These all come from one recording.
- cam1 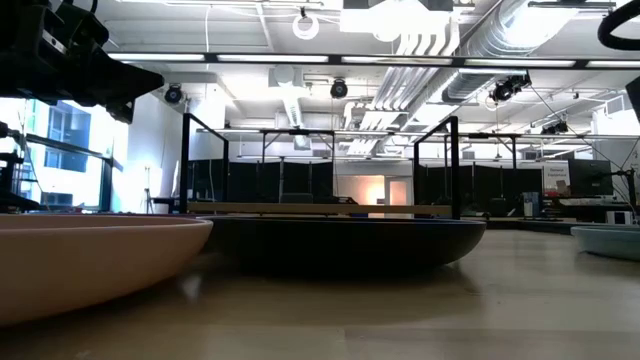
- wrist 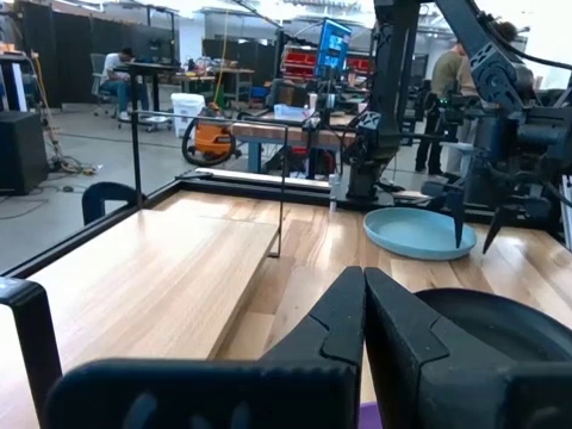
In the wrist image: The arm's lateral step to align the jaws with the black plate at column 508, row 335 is 17.6 centimeters right.
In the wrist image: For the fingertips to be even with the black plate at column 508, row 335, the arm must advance 24.4 centimeters.
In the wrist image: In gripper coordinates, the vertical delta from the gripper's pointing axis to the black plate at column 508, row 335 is 20.0 centimeters down.
